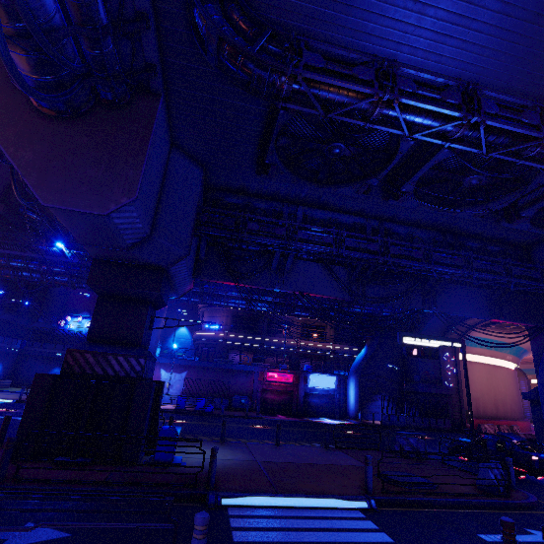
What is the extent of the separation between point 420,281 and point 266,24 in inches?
667

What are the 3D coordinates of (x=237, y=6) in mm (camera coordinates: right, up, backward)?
(-888, 6713, -8022)

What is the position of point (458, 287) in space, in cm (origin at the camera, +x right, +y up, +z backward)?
(1257, -104, -2123)

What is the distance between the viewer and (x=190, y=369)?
35.0 m

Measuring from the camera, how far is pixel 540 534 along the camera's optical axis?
8.51m

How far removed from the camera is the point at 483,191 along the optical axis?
552 inches

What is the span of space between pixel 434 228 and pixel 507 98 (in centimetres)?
1094

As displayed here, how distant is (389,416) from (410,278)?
18.4 m

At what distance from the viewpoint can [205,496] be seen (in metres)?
8.78

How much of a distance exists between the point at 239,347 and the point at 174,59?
3673 cm

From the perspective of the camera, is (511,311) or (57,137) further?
(511,311)

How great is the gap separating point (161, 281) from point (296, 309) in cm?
2260

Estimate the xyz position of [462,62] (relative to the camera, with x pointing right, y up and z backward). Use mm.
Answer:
(5770, 6334, -9592)

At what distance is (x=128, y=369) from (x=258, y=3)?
12777 millimetres

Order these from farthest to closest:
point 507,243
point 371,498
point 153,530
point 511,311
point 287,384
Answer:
point 287,384
point 511,311
point 507,243
point 371,498
point 153,530

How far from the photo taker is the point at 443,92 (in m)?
8.37

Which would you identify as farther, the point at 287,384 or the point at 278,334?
the point at 278,334

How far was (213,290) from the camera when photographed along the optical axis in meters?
32.3

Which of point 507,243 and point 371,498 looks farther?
point 507,243

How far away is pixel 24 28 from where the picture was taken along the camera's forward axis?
7.64m

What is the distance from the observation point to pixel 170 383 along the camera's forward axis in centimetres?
3413

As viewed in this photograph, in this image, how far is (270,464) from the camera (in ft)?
41.0

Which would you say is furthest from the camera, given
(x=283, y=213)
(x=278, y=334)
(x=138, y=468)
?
(x=278, y=334)
